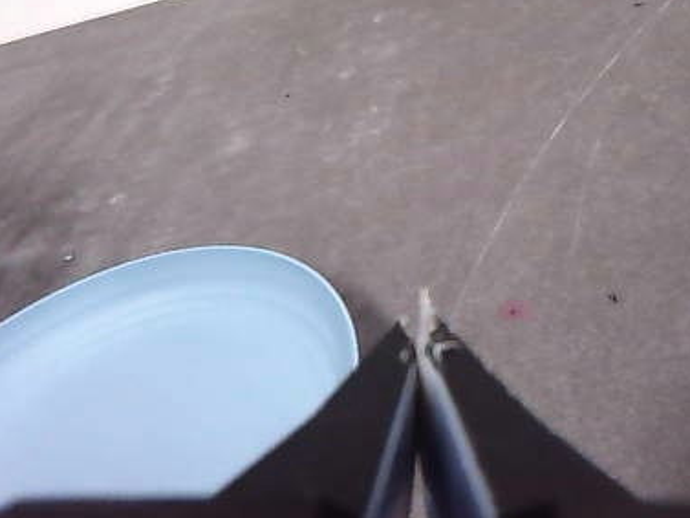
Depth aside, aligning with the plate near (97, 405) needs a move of 12.6 centimetres to the left and 12.7 centimetres down.
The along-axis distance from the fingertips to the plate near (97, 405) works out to 15.5 centimetres.
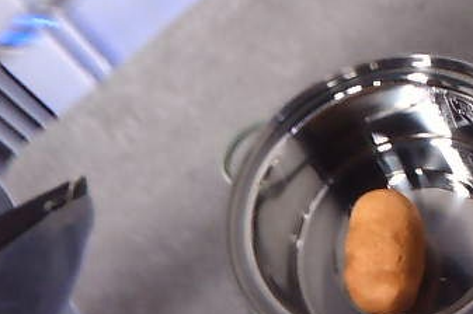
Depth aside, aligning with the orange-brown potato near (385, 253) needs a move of 4.9 centimetres to the right and 20.4 centimetres down.
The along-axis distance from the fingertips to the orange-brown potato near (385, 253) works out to 24.9 centimetres.
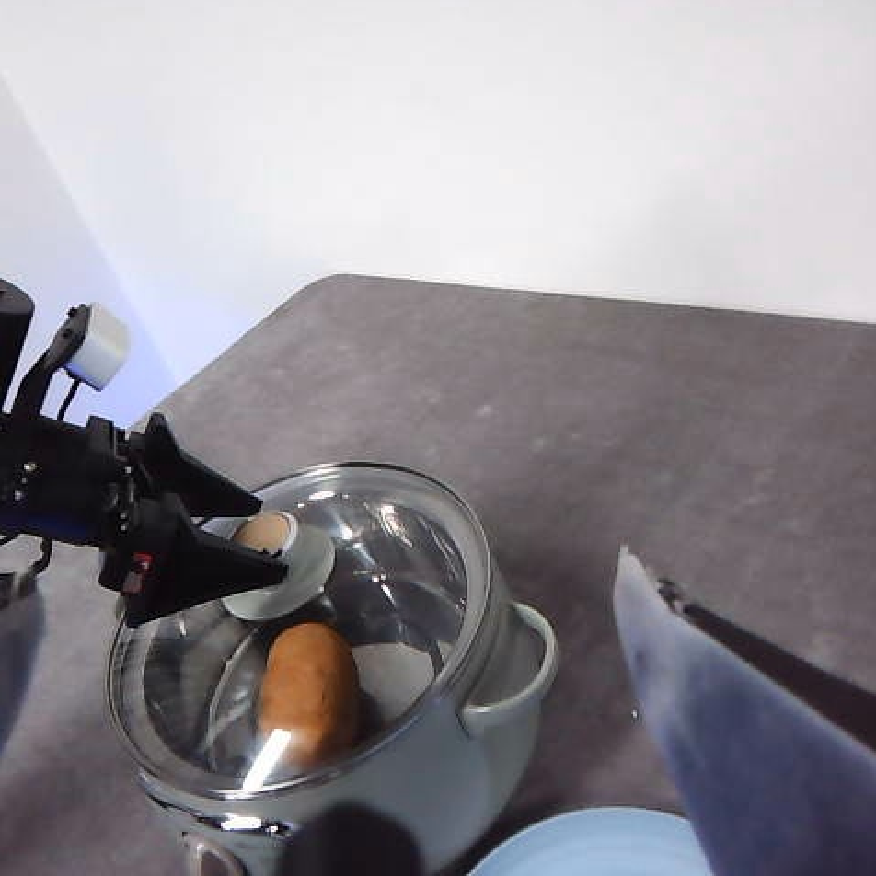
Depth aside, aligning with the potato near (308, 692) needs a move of 1.6 centimetres to the left and 24.1 centimetres down.
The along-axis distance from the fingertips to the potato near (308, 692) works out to 27.6 centimetres.
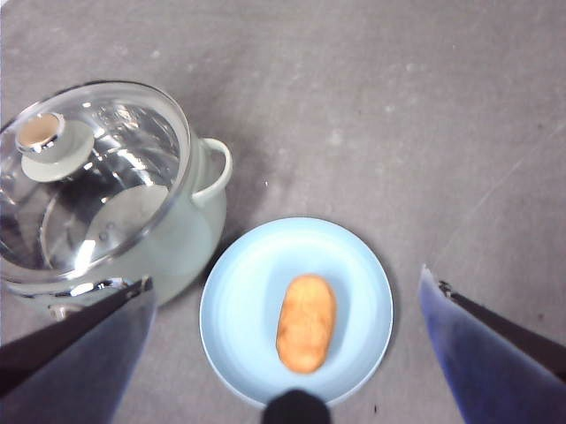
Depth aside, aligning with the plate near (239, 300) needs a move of 5.6 centimetres to the left and 18.0 centimetres down.
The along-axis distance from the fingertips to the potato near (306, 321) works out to 19.0 centimetres.
